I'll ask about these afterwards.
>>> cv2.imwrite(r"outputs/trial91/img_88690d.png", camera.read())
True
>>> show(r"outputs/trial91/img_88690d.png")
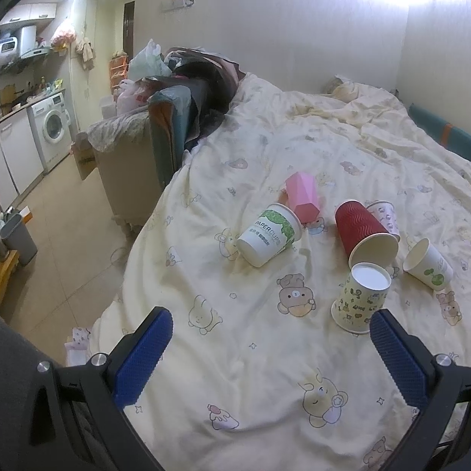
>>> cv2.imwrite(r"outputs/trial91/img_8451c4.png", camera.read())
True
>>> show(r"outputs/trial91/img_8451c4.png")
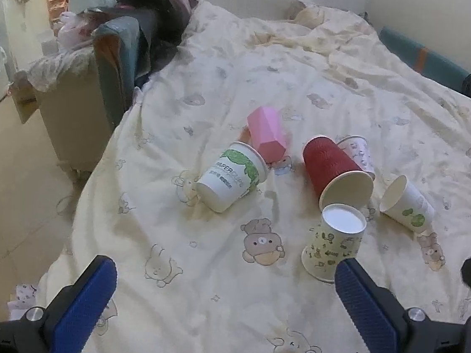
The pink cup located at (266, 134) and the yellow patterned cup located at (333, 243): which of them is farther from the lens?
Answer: pink cup
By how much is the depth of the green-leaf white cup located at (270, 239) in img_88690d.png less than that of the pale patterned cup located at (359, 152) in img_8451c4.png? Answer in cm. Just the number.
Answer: 6.1
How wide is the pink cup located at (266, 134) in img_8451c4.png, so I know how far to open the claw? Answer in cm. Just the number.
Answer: 5.8
